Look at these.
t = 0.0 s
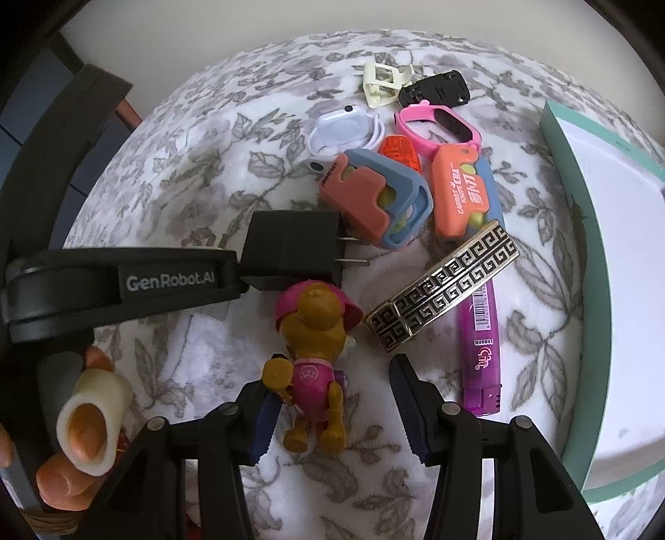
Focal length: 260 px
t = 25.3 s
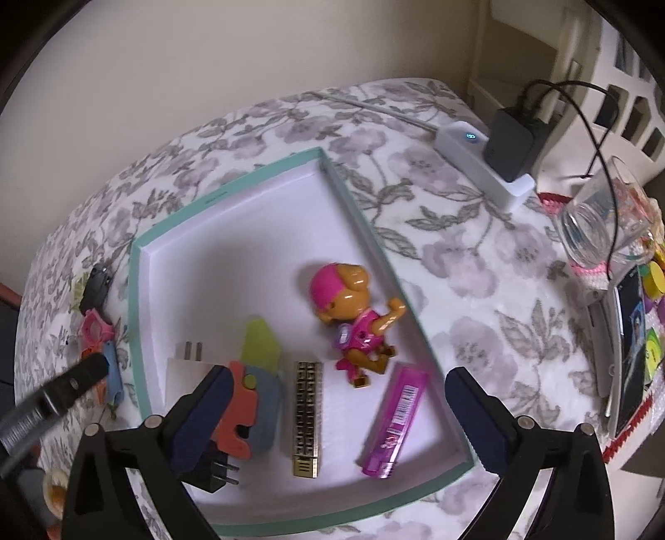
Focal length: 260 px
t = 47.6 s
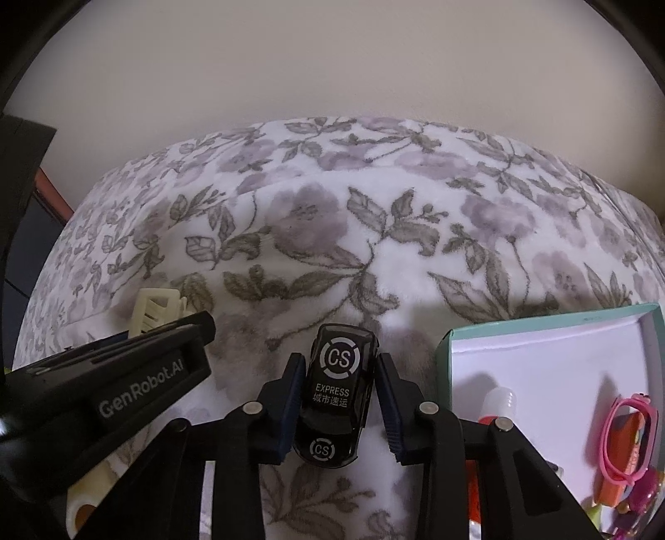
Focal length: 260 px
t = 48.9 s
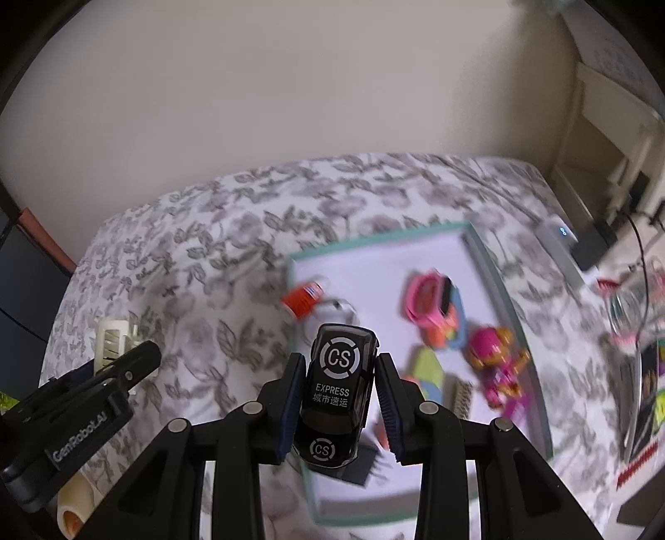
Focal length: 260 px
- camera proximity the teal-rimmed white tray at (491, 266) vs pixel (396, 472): pixel (396, 472)
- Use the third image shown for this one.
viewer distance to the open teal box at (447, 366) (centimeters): 10.0
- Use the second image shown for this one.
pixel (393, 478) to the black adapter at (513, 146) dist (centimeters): 26.9
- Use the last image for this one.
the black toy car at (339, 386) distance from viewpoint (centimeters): 10.0
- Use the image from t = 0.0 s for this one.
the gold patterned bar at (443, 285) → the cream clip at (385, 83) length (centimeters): 17.8
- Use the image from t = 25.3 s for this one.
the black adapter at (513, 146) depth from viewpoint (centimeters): 14.6
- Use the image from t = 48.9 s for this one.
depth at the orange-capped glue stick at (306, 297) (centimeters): 24.9
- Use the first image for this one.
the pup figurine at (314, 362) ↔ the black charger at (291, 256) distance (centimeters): 5.3
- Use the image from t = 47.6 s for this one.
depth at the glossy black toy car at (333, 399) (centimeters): 9.8
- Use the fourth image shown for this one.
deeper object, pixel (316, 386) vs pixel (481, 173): pixel (481, 173)
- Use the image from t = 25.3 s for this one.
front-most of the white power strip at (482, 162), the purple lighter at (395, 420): purple lighter
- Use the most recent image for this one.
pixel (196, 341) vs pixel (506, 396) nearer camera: pixel (506, 396)
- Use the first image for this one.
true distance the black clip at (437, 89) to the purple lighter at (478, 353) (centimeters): 19.7
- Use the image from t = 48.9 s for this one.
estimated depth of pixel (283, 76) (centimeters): 31.4
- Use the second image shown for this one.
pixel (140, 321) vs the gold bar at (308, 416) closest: gold bar at (308, 416)
